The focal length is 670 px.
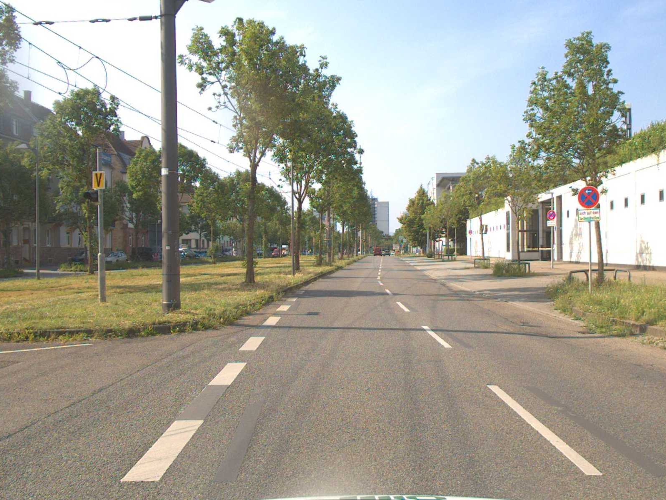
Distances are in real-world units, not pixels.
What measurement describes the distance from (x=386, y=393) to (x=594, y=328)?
8.10m

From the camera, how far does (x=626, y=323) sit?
43.8ft

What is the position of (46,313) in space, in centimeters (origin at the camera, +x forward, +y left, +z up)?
(1515, 635, -134)

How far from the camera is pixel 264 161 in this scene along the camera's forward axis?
2397 cm

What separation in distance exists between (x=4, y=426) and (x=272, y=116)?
17.6 meters

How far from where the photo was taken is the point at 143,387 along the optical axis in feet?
25.4

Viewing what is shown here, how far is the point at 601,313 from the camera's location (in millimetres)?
14662

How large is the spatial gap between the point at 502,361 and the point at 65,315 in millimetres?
9350

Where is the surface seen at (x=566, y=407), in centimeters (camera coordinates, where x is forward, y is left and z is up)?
(677, -238, -152)

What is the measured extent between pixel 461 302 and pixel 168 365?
1295 cm

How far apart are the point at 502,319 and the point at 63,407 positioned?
36.1ft

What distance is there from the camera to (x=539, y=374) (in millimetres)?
8530

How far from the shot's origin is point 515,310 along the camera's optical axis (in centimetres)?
1821

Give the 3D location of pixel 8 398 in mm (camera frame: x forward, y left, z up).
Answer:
(7184, 3405, -1479)

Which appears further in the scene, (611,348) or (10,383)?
(611,348)

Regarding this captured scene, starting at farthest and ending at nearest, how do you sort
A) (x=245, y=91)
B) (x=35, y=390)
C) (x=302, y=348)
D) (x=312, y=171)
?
(x=312, y=171) > (x=245, y=91) > (x=302, y=348) > (x=35, y=390)

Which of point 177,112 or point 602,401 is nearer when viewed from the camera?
point 602,401

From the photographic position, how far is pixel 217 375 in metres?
8.55

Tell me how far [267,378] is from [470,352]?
11.8 ft

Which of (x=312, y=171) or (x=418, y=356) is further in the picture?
(x=312, y=171)

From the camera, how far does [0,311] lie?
52.7 ft

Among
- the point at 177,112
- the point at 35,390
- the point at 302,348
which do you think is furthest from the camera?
the point at 177,112

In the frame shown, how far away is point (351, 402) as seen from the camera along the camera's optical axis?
705cm
